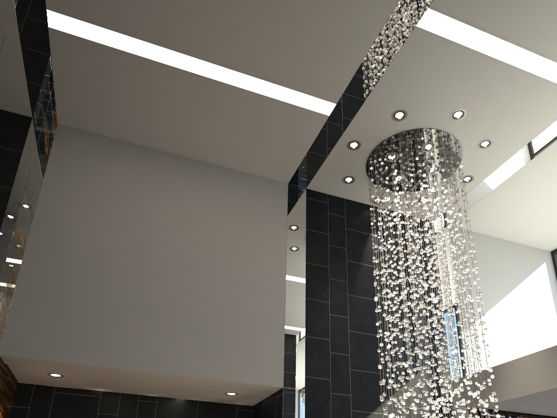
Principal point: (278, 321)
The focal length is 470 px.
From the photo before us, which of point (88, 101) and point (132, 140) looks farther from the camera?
point (132, 140)

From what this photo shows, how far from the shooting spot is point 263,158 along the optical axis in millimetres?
6581

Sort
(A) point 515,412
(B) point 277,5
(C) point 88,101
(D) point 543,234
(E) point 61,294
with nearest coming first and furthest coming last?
(B) point 277,5
(E) point 61,294
(C) point 88,101
(A) point 515,412
(D) point 543,234

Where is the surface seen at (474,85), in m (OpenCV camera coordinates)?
(2.24, -2.71, 5.37)

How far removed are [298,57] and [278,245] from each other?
237 cm

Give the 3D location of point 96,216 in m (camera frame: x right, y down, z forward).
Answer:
(-2.27, -1.31, 5.84)

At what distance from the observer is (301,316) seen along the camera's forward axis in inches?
251

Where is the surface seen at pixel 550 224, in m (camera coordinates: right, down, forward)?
(4.58, -1.64, 7.89)

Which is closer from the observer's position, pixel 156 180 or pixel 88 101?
pixel 88 101

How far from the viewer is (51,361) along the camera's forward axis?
510 cm

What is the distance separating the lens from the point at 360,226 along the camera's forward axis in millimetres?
7301

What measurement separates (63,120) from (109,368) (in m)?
3.31

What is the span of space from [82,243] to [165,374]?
6.18 feet

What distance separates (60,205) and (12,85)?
1.46 metres

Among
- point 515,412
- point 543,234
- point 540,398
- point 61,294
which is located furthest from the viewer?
point 543,234

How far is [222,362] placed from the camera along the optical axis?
18.9ft

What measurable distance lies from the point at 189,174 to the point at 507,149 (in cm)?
434

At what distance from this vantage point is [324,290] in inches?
262

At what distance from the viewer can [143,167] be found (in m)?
6.31

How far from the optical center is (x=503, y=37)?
15.8ft

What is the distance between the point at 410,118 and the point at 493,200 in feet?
7.73

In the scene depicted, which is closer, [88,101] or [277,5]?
[277,5]

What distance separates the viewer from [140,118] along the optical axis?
5.96 meters
